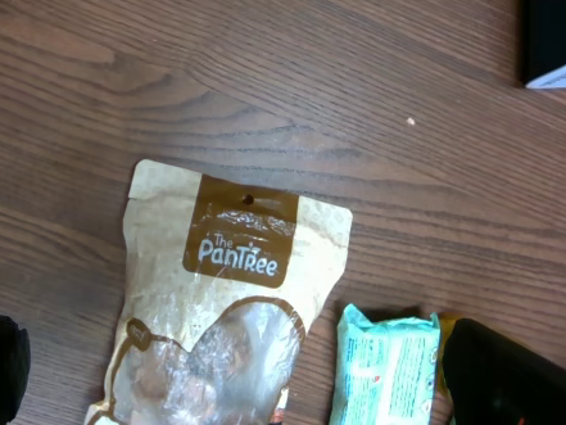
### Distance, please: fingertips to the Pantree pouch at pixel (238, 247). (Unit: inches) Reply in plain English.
The separation between the fingertips and the Pantree pouch at pixel (238, 247) measures 6.9 inches.

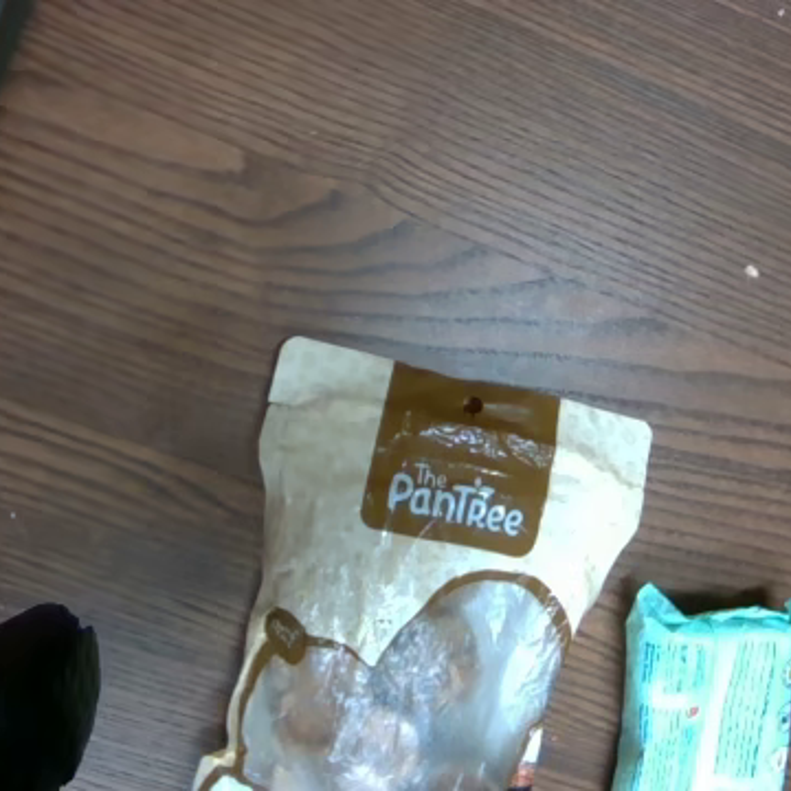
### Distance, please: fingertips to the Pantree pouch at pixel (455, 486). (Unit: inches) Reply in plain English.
The separation between the fingertips and the Pantree pouch at pixel (455, 486) measures 6.9 inches.

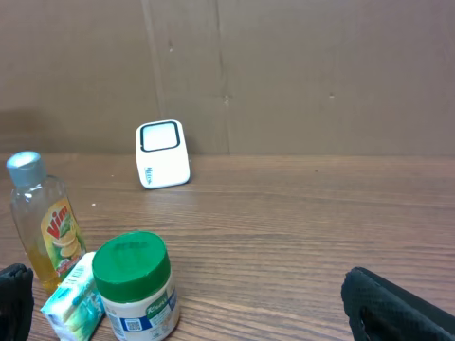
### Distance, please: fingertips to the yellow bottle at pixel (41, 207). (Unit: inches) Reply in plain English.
The separation between the fingertips and the yellow bottle at pixel (41, 207) measures 10.2 inches.

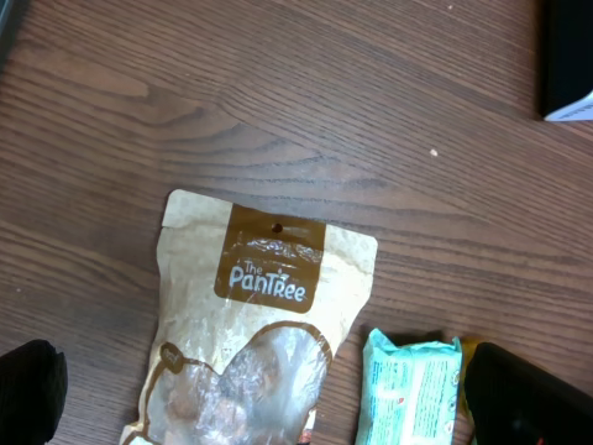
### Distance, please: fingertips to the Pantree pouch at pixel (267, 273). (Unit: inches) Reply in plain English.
The separation between the fingertips and the Pantree pouch at pixel (267, 273) measures 6.9 inches.

